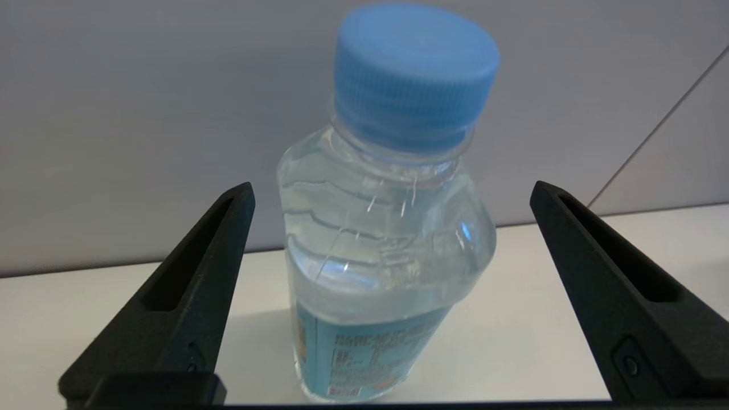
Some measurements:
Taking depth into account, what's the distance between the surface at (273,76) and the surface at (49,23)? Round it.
roughly 7 cm

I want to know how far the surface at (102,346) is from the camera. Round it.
Its depth is about 6 cm.

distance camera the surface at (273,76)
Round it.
Maybe 15 cm.

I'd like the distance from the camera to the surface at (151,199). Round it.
I'd estimate 19 cm.

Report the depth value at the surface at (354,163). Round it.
I'd estimate 20 cm.

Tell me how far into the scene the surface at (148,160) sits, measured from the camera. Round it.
Maybe 17 cm.

